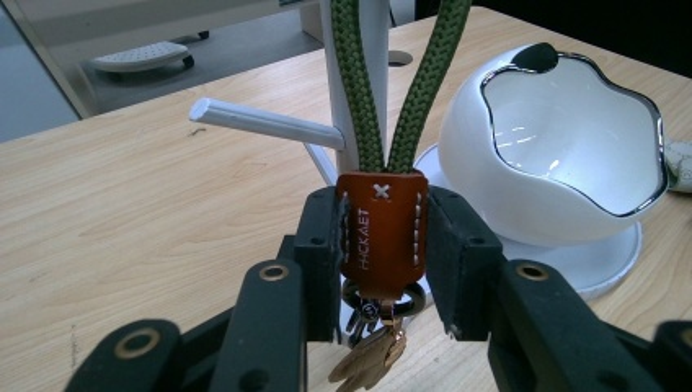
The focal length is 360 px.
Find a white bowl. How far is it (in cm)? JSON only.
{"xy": [550, 136], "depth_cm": 26.7}
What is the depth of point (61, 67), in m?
1.189
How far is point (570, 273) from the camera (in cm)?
22.5
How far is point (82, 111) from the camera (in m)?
1.282
